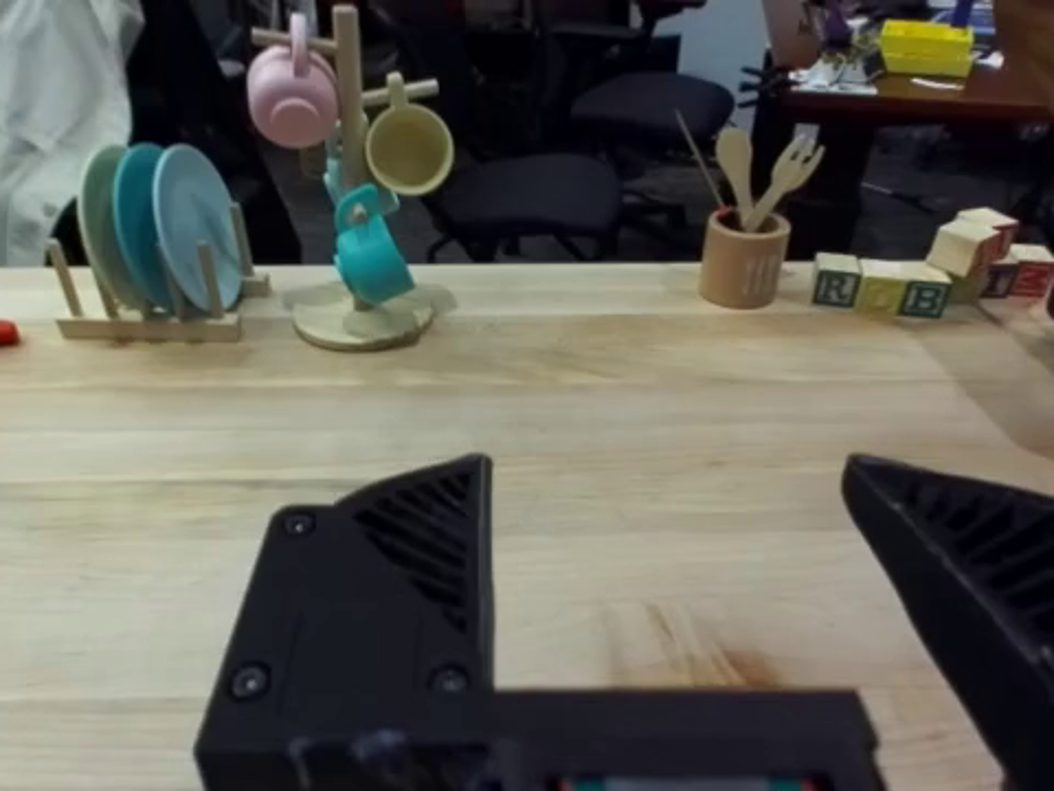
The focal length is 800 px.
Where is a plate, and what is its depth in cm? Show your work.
Location: (189, 190)
Edges: (183, 146), (207, 309)
Size in pixels = sqrt((207 - 183)^2 + (309 - 146)^2) = 165 px
True size ≈ 11.5 cm
Depth = focal length * true size / size in pixels = 800 * 11.5 / 165 = 55.8 cm
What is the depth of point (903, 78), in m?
1.60
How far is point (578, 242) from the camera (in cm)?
277.0
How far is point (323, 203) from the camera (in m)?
3.26
